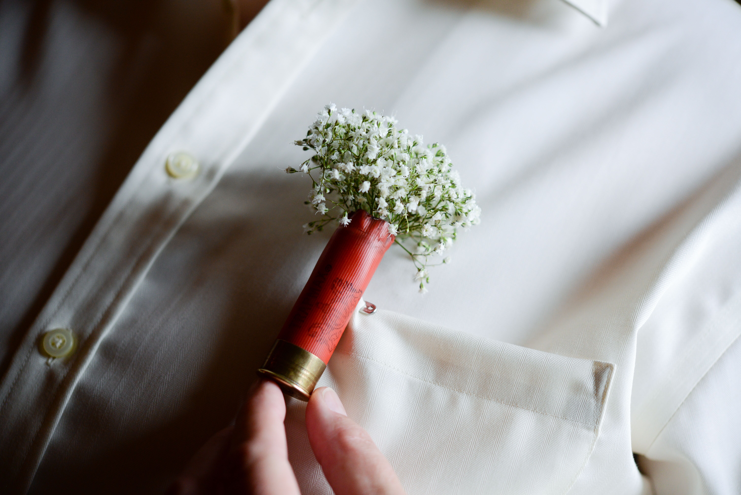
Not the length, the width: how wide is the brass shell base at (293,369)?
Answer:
2.0 cm
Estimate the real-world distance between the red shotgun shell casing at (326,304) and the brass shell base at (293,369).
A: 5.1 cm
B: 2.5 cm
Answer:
B
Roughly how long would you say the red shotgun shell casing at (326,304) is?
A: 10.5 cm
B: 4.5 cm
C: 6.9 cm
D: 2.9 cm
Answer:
C
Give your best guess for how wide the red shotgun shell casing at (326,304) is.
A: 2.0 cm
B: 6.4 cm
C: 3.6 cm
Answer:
A
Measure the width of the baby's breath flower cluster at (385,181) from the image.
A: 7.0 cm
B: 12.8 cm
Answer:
A
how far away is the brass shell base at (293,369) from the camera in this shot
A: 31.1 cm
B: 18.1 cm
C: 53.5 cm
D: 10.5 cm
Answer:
B
